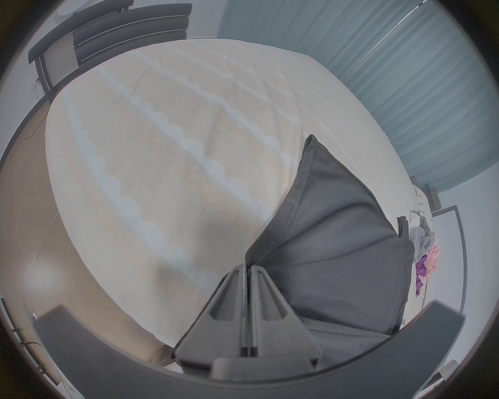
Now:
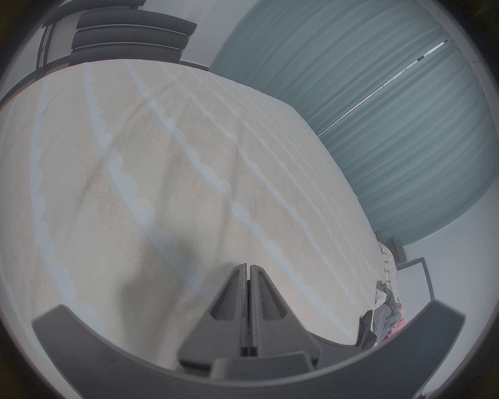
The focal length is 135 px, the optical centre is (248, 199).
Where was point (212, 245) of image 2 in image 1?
[296, 114]
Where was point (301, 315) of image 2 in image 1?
[349, 166]
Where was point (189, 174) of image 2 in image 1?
[274, 90]
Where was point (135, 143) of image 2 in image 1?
[243, 77]
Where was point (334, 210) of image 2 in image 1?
[361, 130]
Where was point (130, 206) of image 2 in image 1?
[258, 96]
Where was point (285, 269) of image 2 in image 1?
[332, 138]
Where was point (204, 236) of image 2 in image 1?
[292, 110]
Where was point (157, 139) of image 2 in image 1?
[251, 76]
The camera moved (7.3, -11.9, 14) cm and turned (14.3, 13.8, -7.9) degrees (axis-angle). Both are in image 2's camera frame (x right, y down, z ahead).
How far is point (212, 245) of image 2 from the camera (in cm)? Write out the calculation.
Match in image 1: (296, 114)
Lens distortion: too large to triangulate
Estimated depth: about 10.7 cm
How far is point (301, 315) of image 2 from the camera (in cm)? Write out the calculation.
Match in image 1: (349, 166)
Lens distortion: too large to triangulate
Estimated depth: about 12.4 cm
